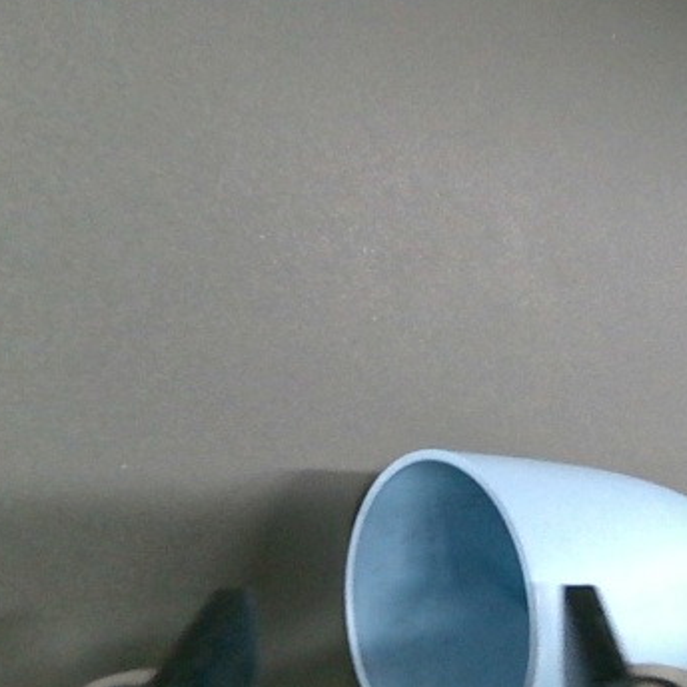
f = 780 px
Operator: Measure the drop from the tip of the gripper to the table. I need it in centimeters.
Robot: 6.0 centimetres
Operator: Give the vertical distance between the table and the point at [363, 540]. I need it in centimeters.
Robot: 1.5 centimetres
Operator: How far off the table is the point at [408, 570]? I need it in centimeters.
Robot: 2.5 centimetres
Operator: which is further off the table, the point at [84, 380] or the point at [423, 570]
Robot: the point at [423, 570]
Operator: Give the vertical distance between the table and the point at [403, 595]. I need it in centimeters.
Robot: 2.6 centimetres
